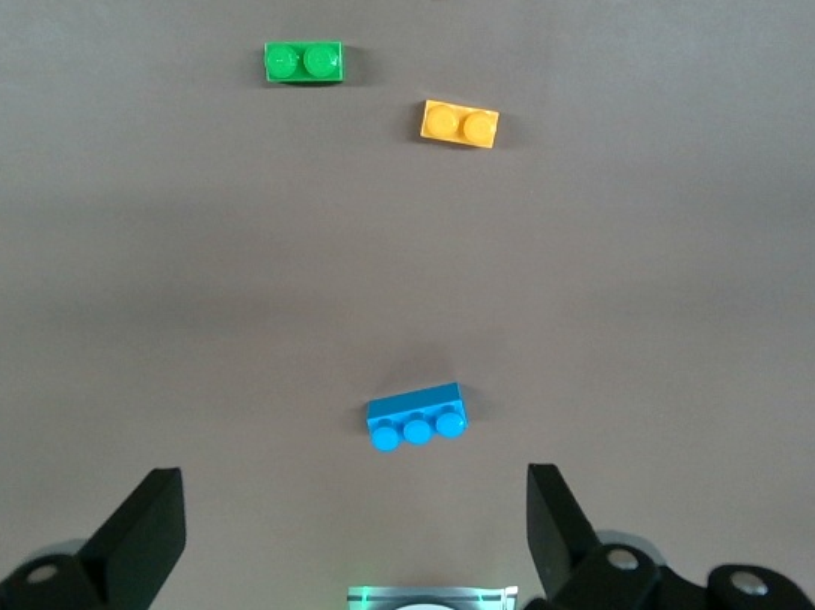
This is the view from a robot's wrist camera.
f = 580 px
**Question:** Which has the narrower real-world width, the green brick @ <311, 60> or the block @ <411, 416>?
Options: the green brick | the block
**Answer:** the green brick

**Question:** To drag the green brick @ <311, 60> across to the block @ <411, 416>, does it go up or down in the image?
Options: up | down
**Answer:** down

